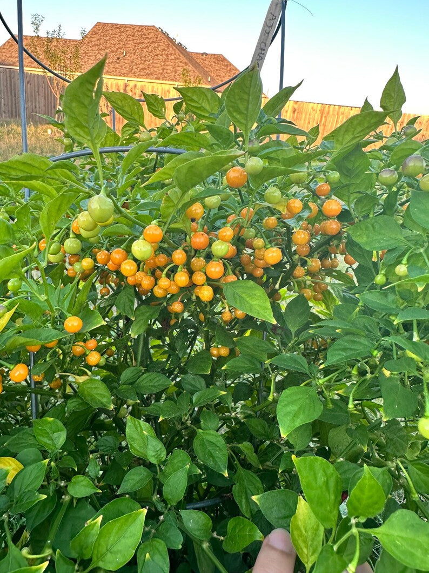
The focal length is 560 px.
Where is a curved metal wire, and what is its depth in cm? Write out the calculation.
Location: (115, 151)
Edge pixels: (49, 157), (185, 149)
Size in pixels = √((185 − 49)² + (157 − 149)²) = 136 px
Physical size ≈ 9.9 cm
Depth = focal length × physical size ÷ size in pixels = 560 × 9.9 ÷ 136 = 40.8 cm
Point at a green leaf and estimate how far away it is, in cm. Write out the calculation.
Location: (85, 107)
Edge pixels: (84, 143), (91, 68)
Size in pixels = √((91 − 84)² + (143 − 68)²) = 75 px
Physical size ≈ 4.3 cm
Depth = focal length × physical size ÷ size in pixels = 560 × 4.3 ÷ 75 = 32.1 cm
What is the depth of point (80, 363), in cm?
44.6
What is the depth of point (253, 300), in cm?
36.4
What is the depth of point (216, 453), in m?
0.382
